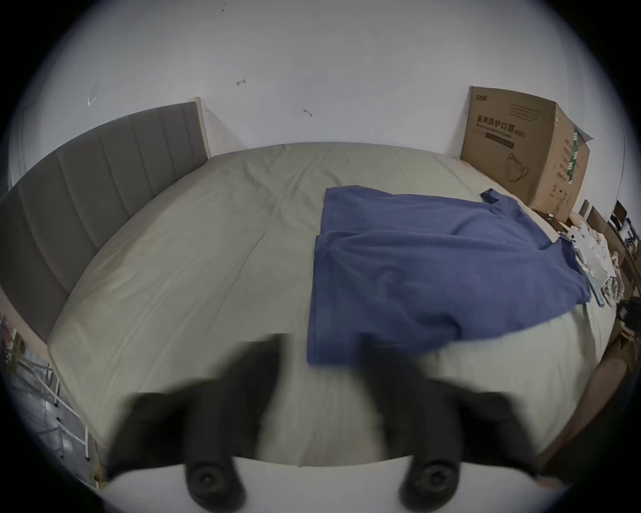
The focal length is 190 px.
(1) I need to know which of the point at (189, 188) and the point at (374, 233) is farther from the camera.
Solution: The point at (189, 188).
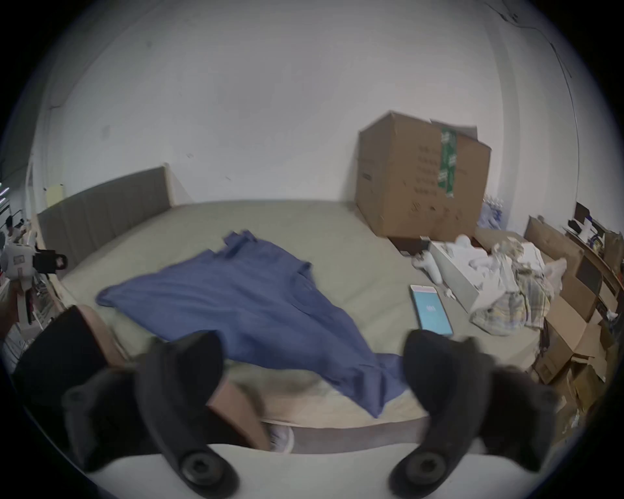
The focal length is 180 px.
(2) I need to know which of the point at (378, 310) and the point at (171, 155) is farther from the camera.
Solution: The point at (171, 155).
